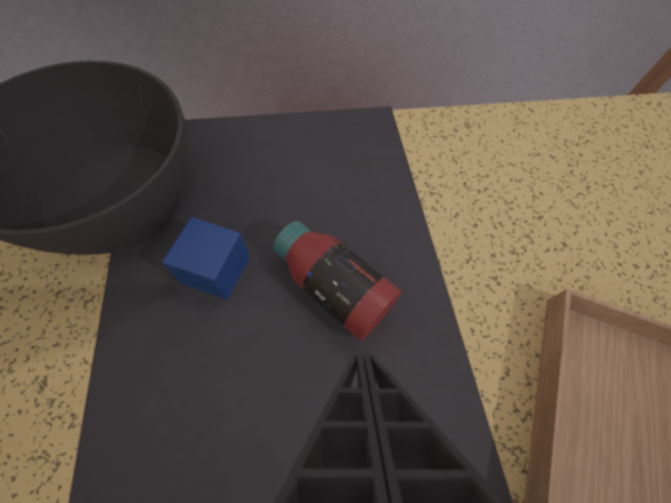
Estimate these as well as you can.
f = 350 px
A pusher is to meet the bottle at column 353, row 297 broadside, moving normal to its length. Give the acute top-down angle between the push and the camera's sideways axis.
roughly 53 deg
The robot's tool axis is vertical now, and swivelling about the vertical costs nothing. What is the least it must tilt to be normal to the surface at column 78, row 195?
roughly 0 deg
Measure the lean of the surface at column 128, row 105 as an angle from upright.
roughly 18 deg
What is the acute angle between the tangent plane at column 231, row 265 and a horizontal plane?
roughly 90 deg
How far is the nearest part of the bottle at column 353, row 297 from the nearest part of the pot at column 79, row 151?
roughly 8.4 cm
